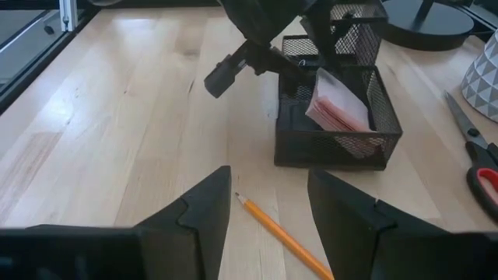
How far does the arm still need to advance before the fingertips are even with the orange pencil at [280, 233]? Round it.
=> 7 cm
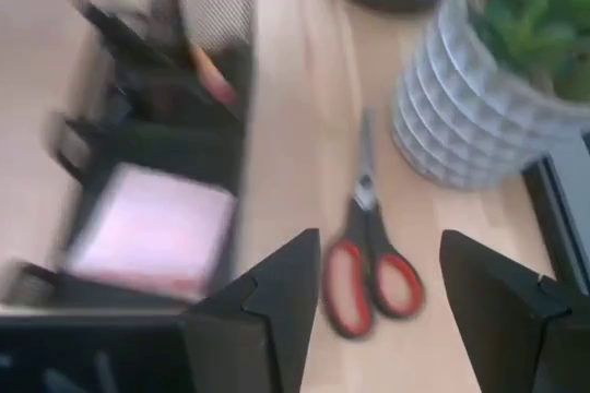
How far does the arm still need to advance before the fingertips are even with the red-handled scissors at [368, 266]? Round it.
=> 13 cm
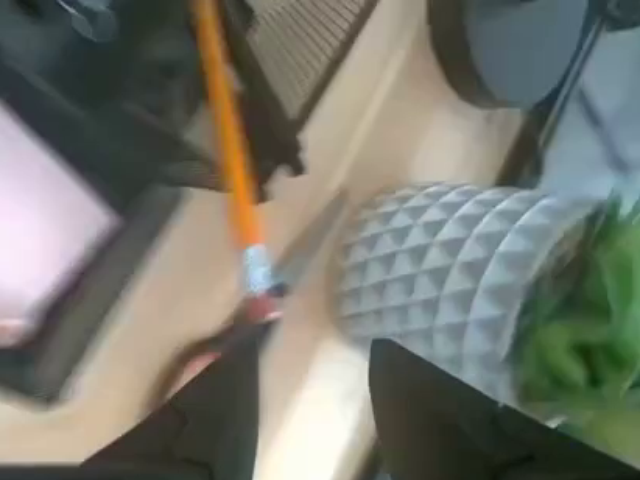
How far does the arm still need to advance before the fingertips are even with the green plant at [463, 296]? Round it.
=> 14 cm
